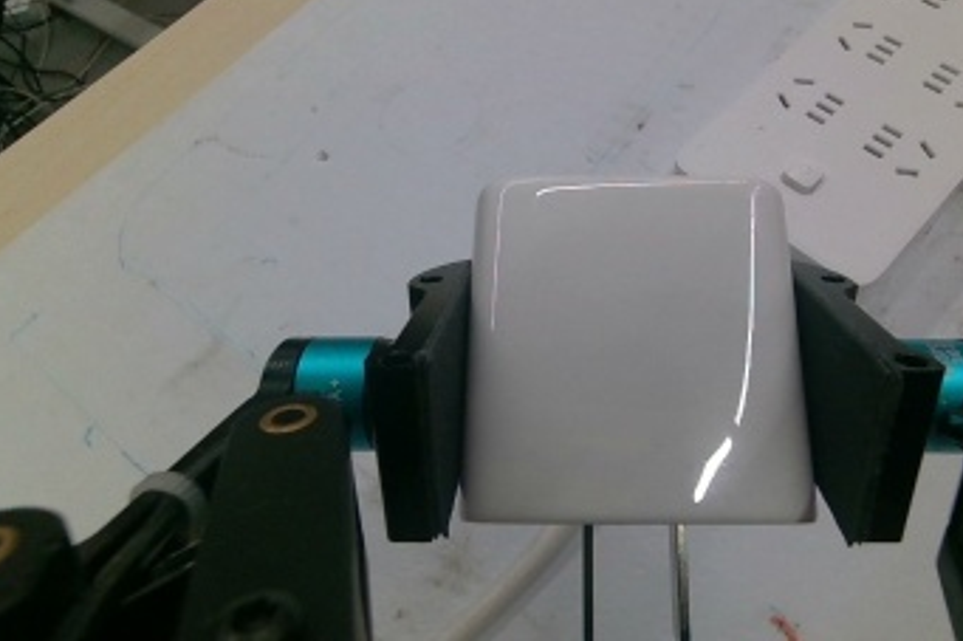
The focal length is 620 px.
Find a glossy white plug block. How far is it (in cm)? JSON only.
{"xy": [639, 422], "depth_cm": 8.9}
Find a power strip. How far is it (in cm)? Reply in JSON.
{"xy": [876, 111], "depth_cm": 23.6}
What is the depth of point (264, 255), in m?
0.27
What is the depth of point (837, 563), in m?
0.19
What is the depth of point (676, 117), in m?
0.28
